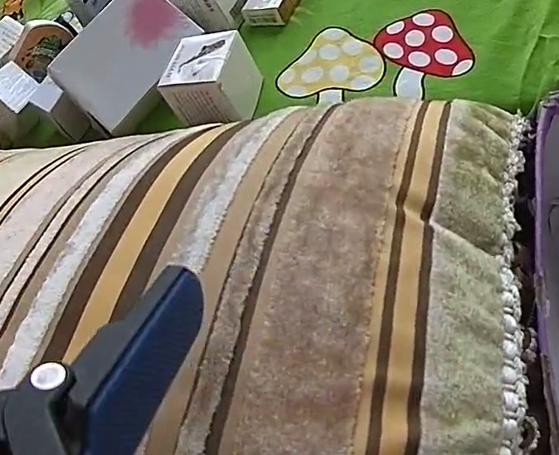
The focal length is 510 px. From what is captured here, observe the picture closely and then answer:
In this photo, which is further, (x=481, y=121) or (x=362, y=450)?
(x=481, y=121)

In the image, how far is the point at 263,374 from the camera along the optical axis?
0.124 metres

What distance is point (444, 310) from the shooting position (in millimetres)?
135

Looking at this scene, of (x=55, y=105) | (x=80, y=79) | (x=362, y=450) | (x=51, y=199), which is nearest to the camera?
(x=362, y=450)

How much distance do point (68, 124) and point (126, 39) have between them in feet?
0.260

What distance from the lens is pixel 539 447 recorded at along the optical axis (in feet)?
0.490

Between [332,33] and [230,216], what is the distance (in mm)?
181

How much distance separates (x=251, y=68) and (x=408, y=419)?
8.71 inches

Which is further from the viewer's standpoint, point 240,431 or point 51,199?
point 51,199

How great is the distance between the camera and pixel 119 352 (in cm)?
9.1

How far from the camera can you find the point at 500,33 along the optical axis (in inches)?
9.47

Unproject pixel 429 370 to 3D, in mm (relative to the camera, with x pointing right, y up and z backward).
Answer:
(36, -38, -124)

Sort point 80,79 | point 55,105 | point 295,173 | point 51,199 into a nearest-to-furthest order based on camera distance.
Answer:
point 295,173 → point 51,199 → point 80,79 → point 55,105

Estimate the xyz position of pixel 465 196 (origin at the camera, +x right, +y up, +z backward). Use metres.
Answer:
(0.062, 0.010, -0.164)

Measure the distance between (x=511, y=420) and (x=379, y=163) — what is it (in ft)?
0.304

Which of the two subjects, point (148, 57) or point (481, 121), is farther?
point (148, 57)

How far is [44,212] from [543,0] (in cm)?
27.4

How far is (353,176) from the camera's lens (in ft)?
0.531

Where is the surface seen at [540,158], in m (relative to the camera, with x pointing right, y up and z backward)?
(0.108, 0.027, -0.193)

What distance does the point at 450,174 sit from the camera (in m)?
0.167

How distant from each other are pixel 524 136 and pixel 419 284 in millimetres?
115

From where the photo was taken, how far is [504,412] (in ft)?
0.420

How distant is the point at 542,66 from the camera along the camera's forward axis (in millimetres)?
219
